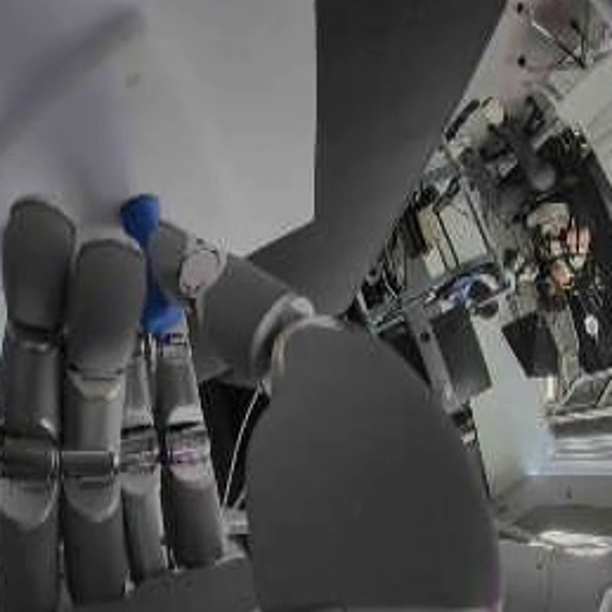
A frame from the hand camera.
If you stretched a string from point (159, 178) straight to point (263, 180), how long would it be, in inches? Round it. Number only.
2

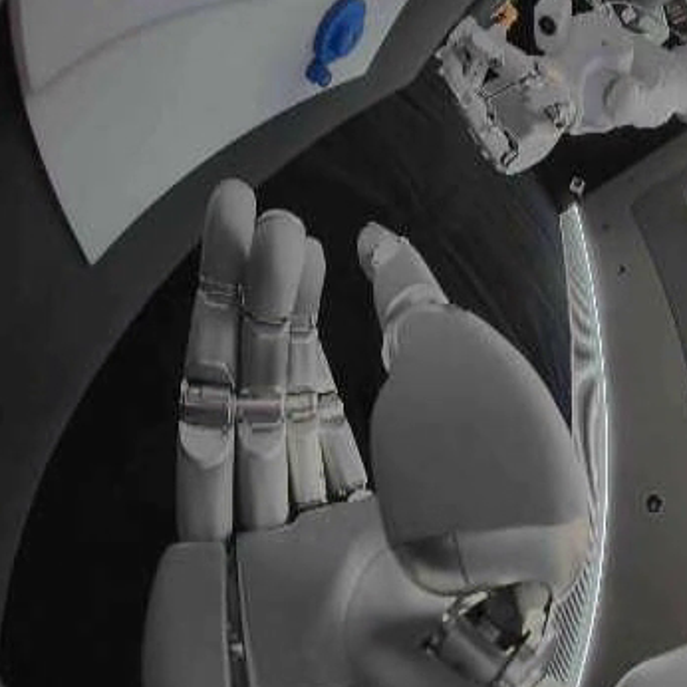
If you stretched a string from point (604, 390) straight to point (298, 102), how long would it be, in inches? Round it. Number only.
76

